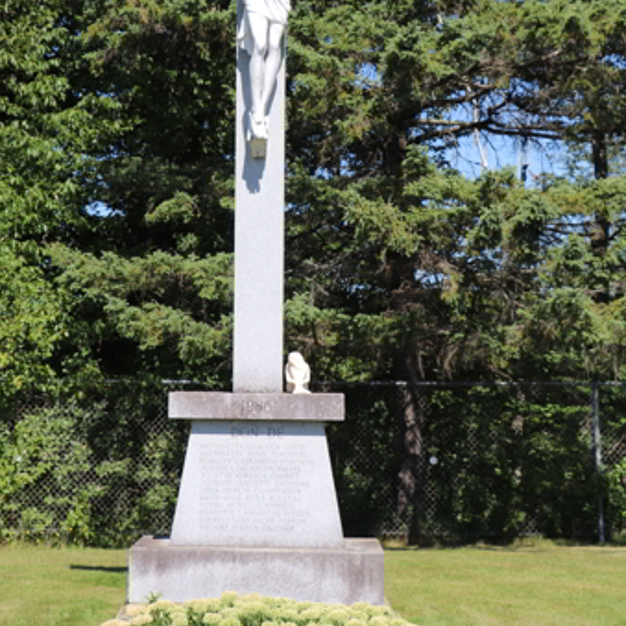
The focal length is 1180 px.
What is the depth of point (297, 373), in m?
7.688
